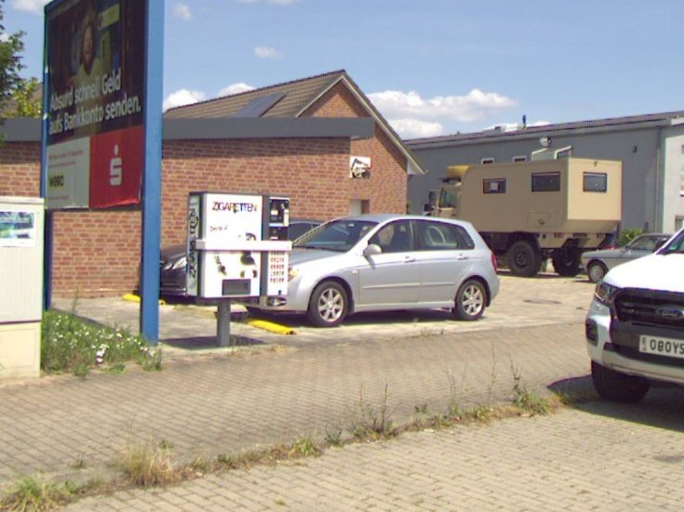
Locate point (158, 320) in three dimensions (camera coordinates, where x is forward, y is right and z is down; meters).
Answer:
(11.66, -2.36, 0.80)

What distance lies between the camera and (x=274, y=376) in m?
8.00

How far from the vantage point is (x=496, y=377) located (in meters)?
8.71

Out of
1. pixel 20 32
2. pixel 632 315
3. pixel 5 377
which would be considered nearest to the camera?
pixel 5 377

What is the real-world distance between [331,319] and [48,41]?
17.6ft

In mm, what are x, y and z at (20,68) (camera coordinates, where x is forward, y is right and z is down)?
(14152, -5110, -2871)

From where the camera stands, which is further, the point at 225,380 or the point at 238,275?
the point at 238,275

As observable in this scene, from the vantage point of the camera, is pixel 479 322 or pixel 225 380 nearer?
pixel 225 380

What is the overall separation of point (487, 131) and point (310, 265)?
48.3 m

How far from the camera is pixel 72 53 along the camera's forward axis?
37.8 ft

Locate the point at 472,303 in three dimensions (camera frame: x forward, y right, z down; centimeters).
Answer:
(1359, 184, 65)

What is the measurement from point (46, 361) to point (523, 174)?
21.8m

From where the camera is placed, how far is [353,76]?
3162 cm

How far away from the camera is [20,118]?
14.2 meters

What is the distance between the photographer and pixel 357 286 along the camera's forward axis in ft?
40.1

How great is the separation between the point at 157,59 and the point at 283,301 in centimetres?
367

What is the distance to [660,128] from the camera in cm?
4287

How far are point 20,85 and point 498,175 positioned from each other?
17.4 metres

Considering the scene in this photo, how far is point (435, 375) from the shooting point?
28.6 feet

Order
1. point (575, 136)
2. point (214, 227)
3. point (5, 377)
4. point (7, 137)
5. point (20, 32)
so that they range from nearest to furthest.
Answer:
point (5, 377), point (214, 227), point (20, 32), point (7, 137), point (575, 136)

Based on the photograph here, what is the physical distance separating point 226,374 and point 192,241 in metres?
1.72

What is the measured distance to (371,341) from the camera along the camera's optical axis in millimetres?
10553
